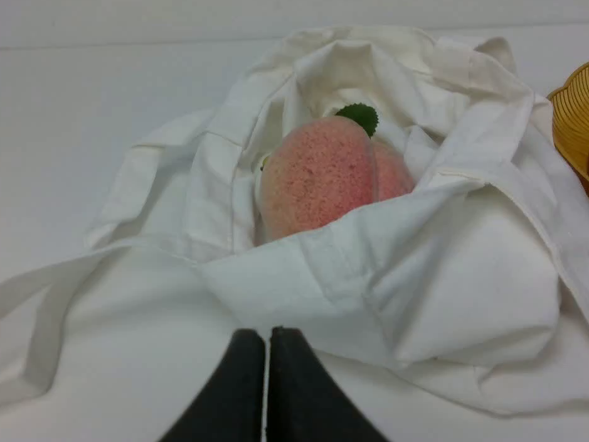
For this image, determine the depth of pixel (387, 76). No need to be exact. ~13 inches
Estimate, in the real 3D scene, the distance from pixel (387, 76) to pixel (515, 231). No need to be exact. ~5 inches
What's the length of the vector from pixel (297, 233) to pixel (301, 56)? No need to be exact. ~7 inches
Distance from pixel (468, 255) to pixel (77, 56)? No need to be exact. ~17 inches
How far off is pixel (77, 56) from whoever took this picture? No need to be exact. ~21 inches
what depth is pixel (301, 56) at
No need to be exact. ~14 inches
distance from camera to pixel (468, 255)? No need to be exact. ~10 inches
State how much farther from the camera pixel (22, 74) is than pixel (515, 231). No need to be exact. ~10 inches
